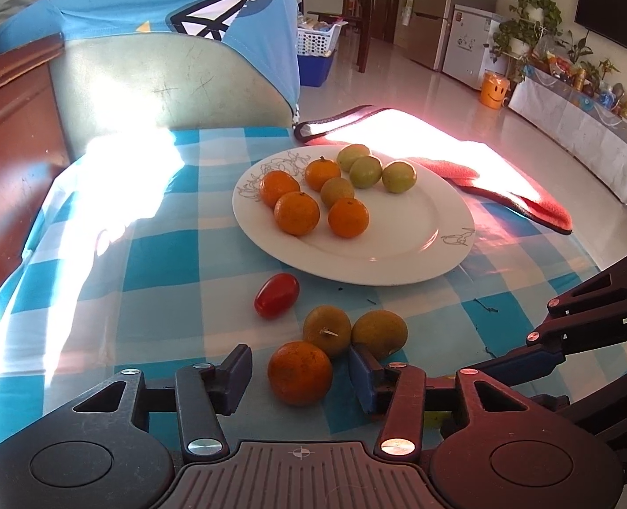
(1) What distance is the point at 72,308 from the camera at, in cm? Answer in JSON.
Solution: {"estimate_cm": 18.1}
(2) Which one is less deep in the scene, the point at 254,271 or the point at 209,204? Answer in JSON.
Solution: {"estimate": "point at 254,271"}
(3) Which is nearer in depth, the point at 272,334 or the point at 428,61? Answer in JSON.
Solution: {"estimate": "point at 272,334"}
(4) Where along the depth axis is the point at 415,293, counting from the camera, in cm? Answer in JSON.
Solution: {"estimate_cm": 21.2}
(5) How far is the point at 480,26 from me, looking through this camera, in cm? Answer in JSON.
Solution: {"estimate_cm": 192.8}
